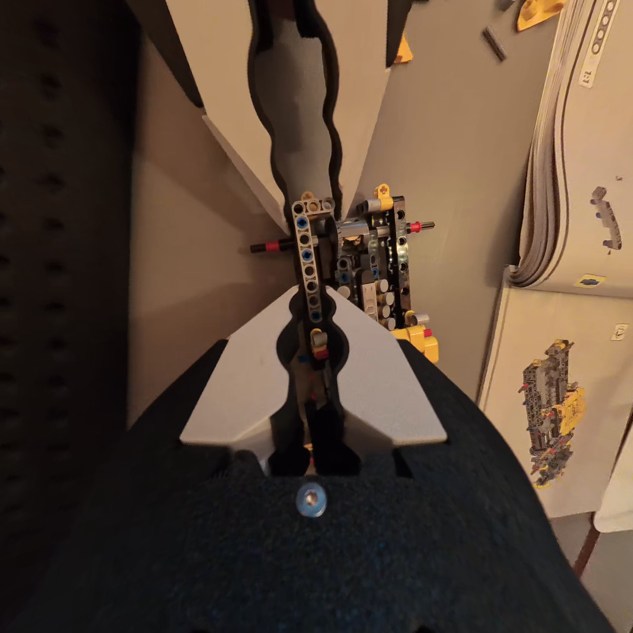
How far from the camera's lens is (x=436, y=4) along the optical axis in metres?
0.166

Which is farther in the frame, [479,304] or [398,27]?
[479,304]

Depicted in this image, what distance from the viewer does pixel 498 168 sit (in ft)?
0.648

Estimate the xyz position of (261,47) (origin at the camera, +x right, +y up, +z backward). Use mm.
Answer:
(-32, 155, -154)

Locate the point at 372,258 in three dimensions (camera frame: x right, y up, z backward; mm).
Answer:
(34, 36, -164)

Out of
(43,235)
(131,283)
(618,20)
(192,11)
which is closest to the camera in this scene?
(192,11)

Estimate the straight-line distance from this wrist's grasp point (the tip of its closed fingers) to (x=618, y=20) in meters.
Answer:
0.292

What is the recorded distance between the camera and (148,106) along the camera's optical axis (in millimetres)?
149

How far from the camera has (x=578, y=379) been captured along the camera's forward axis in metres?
0.257

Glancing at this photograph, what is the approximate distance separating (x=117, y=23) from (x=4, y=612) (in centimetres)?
36.0

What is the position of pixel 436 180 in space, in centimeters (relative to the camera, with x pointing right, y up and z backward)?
(8.6, 9.7, -19.1)

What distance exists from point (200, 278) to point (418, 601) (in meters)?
0.176

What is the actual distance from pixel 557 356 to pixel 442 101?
0.774 feet

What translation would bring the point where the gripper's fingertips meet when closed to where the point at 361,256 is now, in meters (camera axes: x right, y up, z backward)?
(0.029, 0.022, -0.012)

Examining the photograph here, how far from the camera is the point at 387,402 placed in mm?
72

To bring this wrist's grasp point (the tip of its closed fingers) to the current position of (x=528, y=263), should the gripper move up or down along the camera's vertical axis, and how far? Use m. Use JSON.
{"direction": "up", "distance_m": 0.024}

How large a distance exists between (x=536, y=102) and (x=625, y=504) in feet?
1.478

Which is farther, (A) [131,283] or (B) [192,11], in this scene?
(A) [131,283]

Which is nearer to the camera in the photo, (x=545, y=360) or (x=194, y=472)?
(x=194, y=472)

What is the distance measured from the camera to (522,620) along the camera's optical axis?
37 millimetres

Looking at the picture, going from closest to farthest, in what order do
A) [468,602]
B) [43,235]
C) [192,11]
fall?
[468,602], [192,11], [43,235]

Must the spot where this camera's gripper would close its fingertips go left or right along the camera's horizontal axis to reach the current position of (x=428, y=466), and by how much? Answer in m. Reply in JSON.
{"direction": "right", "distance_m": 0.025}

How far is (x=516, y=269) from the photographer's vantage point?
21.3 cm

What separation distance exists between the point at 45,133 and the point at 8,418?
0.154m

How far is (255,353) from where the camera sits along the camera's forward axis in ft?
0.293

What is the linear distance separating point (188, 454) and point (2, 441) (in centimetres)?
18.1

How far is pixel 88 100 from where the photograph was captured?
130 millimetres
